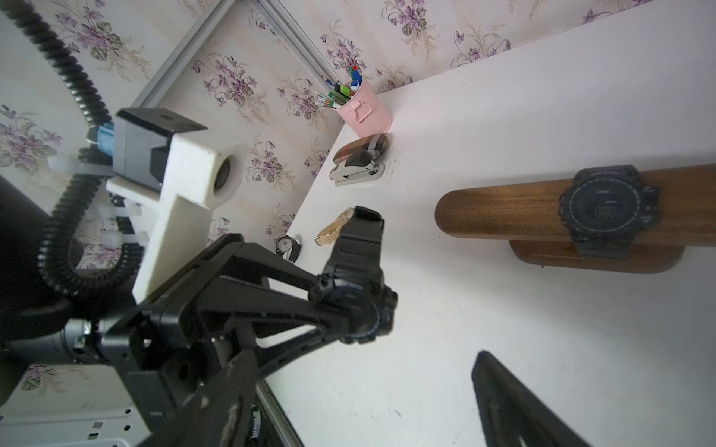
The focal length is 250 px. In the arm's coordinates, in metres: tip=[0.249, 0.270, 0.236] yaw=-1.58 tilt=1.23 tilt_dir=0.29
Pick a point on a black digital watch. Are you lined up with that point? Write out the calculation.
Black digital watch: pixel (608, 205)
Spot straight below the gripper: (517, 407)
Offset right in the image ≈ 0.119 m
Offset up in the image ≈ 0.106 m
Image right, in the arm's axes = (cos(yaw), sin(yaw)) = (cos(-1.58), sin(-1.58)) = (-0.009, -1.000)
Image up, in the arm's axes = (-sin(yaw), cos(yaw)) = (1.000, -0.009)
Move = offset right × image right + offset up × image up = 0.119 × (-0.009, -1.000) + 0.106 × (1.000, -0.009) = (0.105, -0.120) m
New position = tip + move = (0.249, 0.270) + (0.105, -0.120) = (0.354, 0.150) m
Distance to move = √(0.105² + (-0.120)²) = 0.159 m
Lined up (within 0.02 m)? 0.159 ≥ 0.02, so no
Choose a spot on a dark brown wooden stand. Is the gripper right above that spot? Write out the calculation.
Dark brown wooden stand: pixel (511, 211)
Spot straight below the gripper: (517, 407)
Offset right in the image ≈ 0.061 m, ignoring height (the point only appears left of the landing spot because of the viewpoint)
Offset up in the image ≈ 0.139 m
Image right, in the arm's axes = (cos(yaw), sin(yaw)) = (cos(-1.58), sin(-1.58)) = (-0.009, -1.000)
Image up, in the arm's axes = (-sin(yaw), cos(yaw)) = (1.000, -0.009)
Move = offset right × image right + offset up × image up = 0.061 × (-0.009, -1.000) + 0.139 × (1.000, -0.009) = (0.138, -0.062) m
New position = tip + move = (0.249, 0.270) + (0.138, -0.062) = (0.387, 0.208) m
Distance to move = √(0.138² + (-0.062)²) = 0.151 m
Lined up (within 0.02 m)? 0.151 ≥ 0.02, so no
